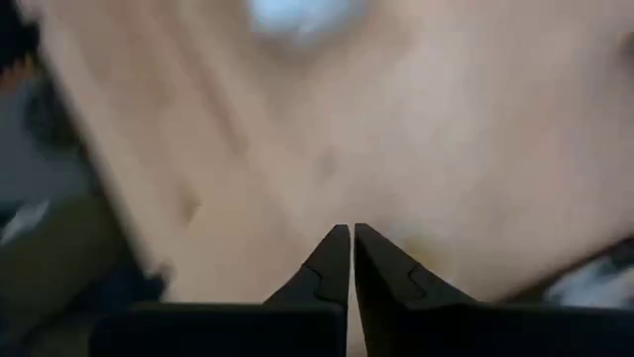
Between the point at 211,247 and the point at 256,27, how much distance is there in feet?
0.887

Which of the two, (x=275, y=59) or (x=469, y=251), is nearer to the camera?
(x=469, y=251)

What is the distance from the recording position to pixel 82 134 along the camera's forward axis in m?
0.411

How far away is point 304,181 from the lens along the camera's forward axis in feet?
1.236

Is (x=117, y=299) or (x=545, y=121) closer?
(x=545, y=121)

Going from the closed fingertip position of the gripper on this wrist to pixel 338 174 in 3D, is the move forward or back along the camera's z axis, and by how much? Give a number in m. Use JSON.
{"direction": "forward", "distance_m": 0.263}

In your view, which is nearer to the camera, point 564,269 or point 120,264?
point 564,269

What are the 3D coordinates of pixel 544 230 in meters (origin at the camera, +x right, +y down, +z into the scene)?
(0.245, 0.053, 0.345)

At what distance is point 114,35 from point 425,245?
46.3 centimetres

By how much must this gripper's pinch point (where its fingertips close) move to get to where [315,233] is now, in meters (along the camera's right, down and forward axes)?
(-0.014, 0.042, 0.265)

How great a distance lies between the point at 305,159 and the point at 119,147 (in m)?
0.240

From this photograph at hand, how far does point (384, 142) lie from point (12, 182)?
0.487m

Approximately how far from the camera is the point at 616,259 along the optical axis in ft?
1.057

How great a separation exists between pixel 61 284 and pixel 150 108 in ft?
0.838

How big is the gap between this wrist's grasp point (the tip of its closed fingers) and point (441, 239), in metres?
0.283

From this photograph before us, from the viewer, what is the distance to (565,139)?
1.130ft

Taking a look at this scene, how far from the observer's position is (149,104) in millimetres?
401

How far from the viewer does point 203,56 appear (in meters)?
0.394

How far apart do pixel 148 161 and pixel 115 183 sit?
0.174 ft

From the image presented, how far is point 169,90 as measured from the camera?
0.398m

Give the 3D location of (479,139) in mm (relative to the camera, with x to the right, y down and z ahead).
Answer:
(179, -47, 355)

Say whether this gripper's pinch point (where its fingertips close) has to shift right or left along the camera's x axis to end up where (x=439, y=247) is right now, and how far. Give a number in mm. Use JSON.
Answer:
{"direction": "right", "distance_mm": 124}

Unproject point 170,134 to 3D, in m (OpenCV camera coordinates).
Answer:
(-0.183, -0.058, 0.397)

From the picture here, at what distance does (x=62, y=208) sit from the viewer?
1.356ft

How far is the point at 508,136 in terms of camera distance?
0.351m
